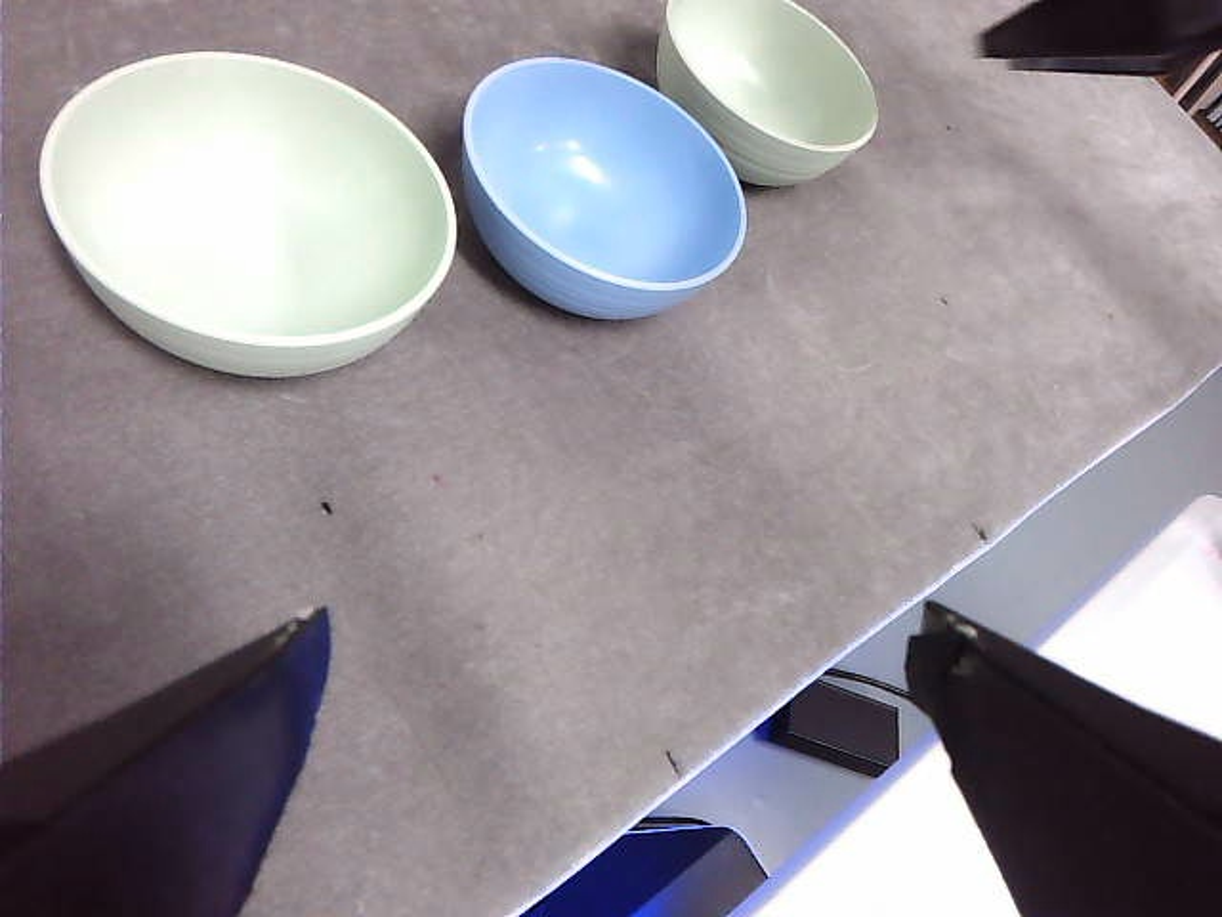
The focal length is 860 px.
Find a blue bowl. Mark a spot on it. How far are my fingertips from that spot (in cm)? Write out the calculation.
Where the fingertips would meet: at (624, 634), depth ≈ 13.3 cm
Blue bowl: at (604, 199), depth ≈ 44.8 cm
Forward = object depth - fingertip depth = 44.8 - 13.3 = 31.5 cm
Right of the fingertips ≈ -1.1 cm
Down from the fingertips ≈ -16.1 cm
Straight-line distance = sqrt(forward^2 + right^2 + down^2) = sqrt(31.5^2 + (-1.1)^2 + (-16.1)^2) = 35.4 cm
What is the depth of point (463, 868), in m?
0.28
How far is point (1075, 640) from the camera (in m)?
0.55
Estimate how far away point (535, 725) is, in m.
0.31
